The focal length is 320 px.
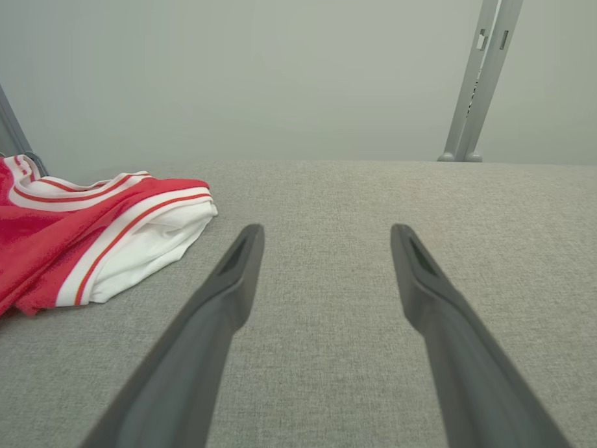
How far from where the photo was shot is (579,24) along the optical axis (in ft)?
1.849

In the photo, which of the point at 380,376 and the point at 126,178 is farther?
the point at 126,178

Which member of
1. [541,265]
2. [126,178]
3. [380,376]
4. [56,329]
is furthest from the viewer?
[126,178]

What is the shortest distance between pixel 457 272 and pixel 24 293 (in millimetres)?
316

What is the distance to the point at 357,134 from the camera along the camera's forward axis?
0.713 metres

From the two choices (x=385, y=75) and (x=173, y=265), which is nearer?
(x=173, y=265)

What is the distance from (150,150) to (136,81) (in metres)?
0.154

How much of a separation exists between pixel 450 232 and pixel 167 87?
627 millimetres

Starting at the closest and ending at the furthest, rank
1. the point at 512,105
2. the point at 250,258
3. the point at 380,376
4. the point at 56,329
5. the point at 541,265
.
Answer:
the point at 250,258 → the point at 380,376 → the point at 56,329 → the point at 541,265 → the point at 512,105

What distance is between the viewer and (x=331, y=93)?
65.9cm

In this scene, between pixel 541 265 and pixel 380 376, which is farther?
pixel 541 265

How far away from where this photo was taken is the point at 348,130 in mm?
706

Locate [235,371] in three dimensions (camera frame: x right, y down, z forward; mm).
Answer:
(-38, 88, 192)

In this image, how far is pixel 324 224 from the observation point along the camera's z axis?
11.64 inches

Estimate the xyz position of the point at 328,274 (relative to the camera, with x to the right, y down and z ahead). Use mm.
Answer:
(23, 39, 247)

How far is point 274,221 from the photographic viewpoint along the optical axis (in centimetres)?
30.2

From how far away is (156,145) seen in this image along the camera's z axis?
0.734 meters

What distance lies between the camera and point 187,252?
27.3 cm

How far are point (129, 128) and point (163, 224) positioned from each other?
56.1 centimetres

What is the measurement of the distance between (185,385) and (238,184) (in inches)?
12.46

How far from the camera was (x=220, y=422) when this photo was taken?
0.562ft

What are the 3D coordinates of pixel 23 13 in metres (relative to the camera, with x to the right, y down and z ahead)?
(-0.510, -0.388, 0.571)

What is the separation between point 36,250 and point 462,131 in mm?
778
